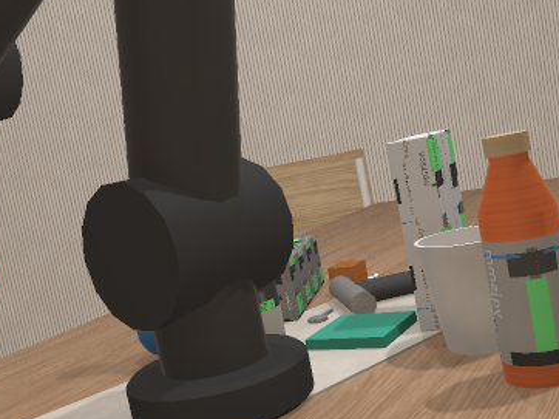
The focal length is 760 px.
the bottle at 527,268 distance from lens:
48 cm
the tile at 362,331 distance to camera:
67 cm
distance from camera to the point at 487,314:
57 cm
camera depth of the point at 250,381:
51 cm
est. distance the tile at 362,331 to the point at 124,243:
25 cm
